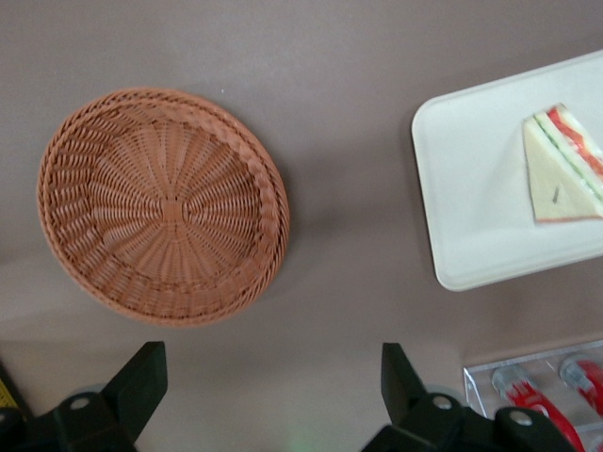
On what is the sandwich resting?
The sandwich is resting on a white tray.

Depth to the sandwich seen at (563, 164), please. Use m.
The camera is 0.411 m from the sandwich seen at (563, 164).

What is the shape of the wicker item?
Round, like a shallow bowl

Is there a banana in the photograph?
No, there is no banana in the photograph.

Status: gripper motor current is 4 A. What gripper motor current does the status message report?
The status message reports a gripper motor current of 4 A.

